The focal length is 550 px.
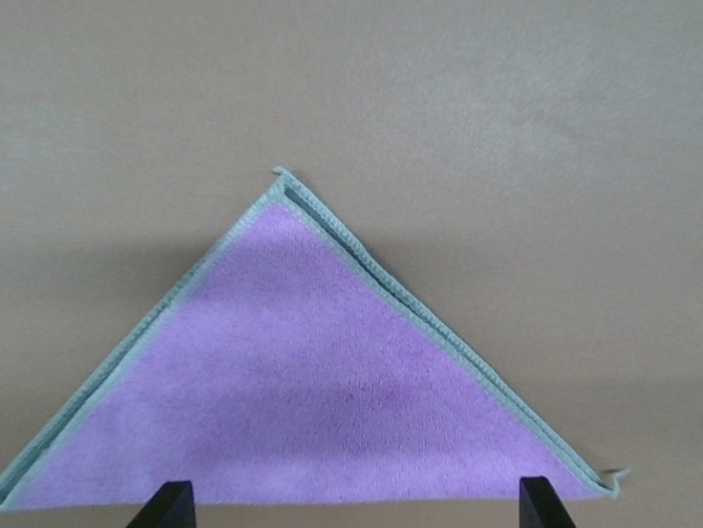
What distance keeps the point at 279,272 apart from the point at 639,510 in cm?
22.6

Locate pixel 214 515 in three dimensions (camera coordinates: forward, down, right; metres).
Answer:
(0.298, 0.136, -0.074)

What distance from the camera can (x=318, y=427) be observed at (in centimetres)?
28.4

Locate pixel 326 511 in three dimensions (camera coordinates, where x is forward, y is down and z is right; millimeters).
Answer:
(291, 133, -13)

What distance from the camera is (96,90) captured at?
27.0 centimetres

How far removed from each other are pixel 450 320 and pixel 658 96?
0.469 ft

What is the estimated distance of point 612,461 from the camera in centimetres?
27.2

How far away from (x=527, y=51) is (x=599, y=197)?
0.247ft

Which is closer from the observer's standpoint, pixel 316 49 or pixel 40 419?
pixel 316 49

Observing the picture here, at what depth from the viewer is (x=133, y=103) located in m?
0.269

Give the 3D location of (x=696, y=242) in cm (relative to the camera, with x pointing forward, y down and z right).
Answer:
(25.2, -1.0, 16.7)

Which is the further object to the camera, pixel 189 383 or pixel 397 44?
pixel 189 383

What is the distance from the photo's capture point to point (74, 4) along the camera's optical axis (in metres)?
0.265

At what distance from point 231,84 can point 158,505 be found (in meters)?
0.192

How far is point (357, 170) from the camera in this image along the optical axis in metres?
0.264

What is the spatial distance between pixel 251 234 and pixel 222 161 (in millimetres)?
37

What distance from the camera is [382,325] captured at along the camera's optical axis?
272 mm

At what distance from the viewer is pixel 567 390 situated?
0.884 feet

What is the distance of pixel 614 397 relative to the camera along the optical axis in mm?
267

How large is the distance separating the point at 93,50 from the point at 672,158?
0.275 meters
